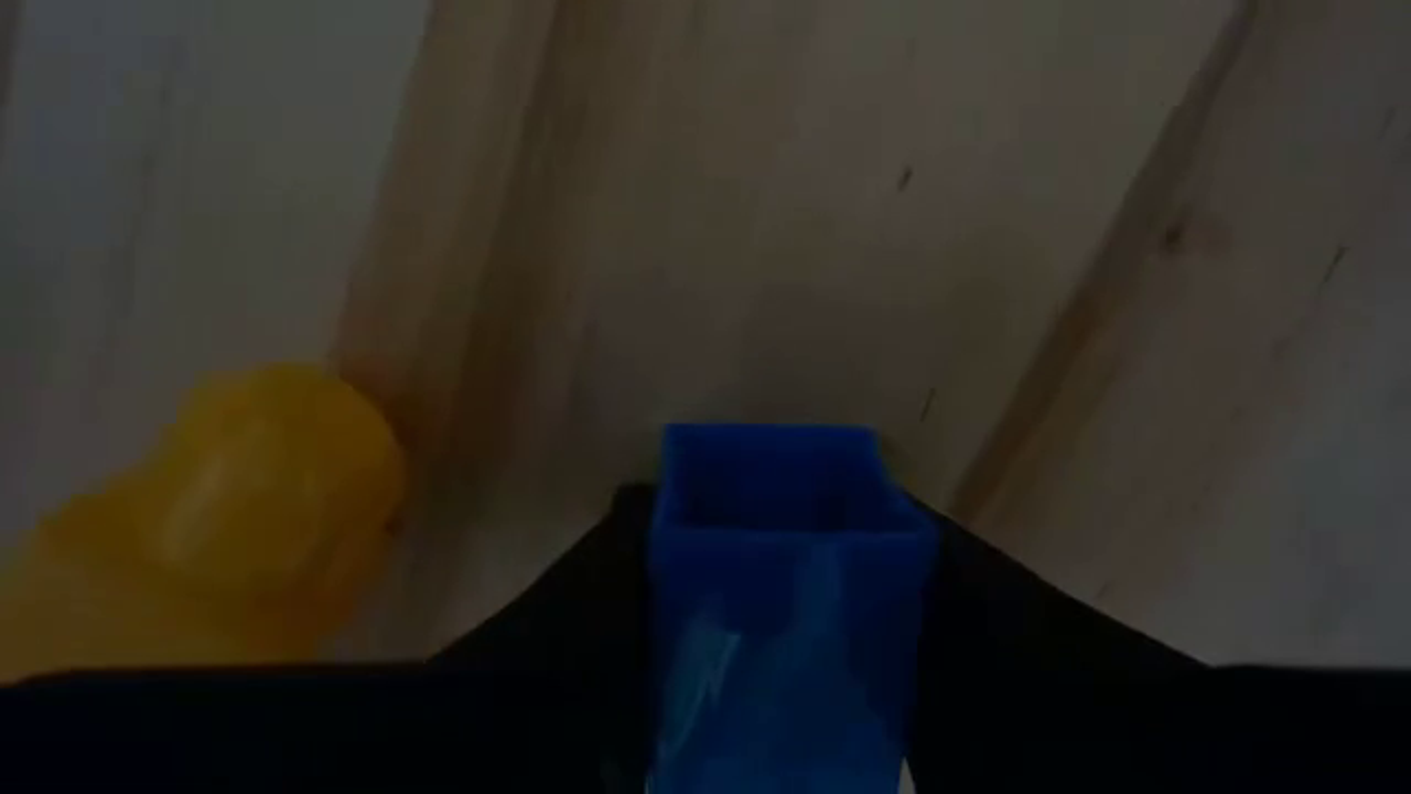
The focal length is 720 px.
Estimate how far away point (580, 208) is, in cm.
9.3
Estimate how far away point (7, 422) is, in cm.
9.7
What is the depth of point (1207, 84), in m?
0.094
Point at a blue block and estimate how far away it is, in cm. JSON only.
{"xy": [790, 552], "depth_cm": 7.5}
